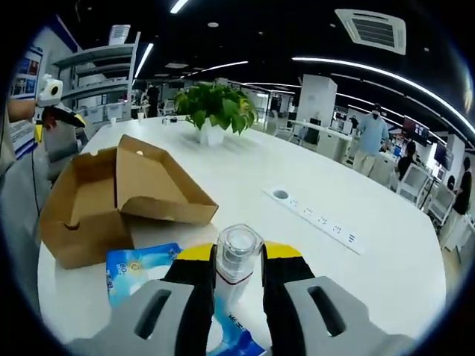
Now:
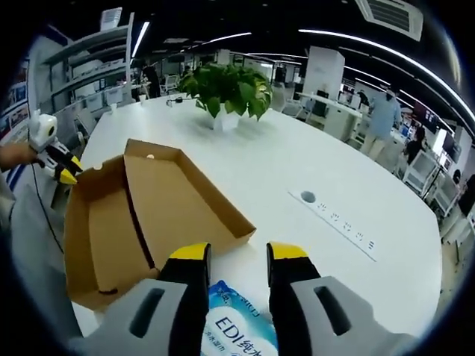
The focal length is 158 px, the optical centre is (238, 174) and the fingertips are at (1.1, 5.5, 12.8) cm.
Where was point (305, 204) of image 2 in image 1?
[276, 200]
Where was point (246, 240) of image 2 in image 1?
[211, 217]
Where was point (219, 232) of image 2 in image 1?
[187, 209]
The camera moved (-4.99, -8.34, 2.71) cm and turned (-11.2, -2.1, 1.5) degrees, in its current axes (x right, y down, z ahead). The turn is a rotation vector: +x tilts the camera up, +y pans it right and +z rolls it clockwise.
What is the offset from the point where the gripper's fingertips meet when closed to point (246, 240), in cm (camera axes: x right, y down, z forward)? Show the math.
Match in image 1: (211, 217)
Lens distortion: small
Without the rotation = (211, 217) rotated by (11.2, 2.1, -1.5) degrees = (218, 186)
Disparity in y = 186 - 240 = -54 px
Pixels from centre = 186 - 174 = 12 px
Depth = (focal length · move down - pixels from centre · move ahead) / disparity = (158 · (-8.34) - 12 · 2.71) / (-54) = (-1317.72 - 32.52) / (-54) = -1350.24 / (-54) = 25.0 cm
Right of the camera ≈ 1.3 cm
Down from the camera ≈ 11.1 cm
From the fingertips = (right, down, depth) - fingertips = (1.3, 11.1, 25.0) - (1.1, 5.5, 12.8) = (0.2, 5.6, 12.2) cm
Is that point where the fingertips would close? no
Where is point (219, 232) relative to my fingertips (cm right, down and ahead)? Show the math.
Match in image 1: (187, 209)
Lens distortion: small
Without the rotation = (187, 209) rotated by (11.2, 2.1, -1.5) degrees = (195, 179)
Disparity in y = 179 - 232 = -53 px
Pixels from centre = 179 - 174 = 5 px
Depth = (focal length · move down - pixels from centre · move ahead) / disparity = (158 · (-8.34) - 5 · 2.71) / (-53) = (-1317.72 - 13.55) / (-53) = -1331.27 / (-53) = 25.1 cm
Right of the camera ≈ -3.2 cm
Down from the camera ≈ 9.7 cm
From the fingertips = (right, down, depth) - fingertips = (-3.2, 9.7, 25.1) - (1.1, 5.5, 12.8) = (-4.3, 4.2, 12.3) cm
Is that point where the fingertips would close? no
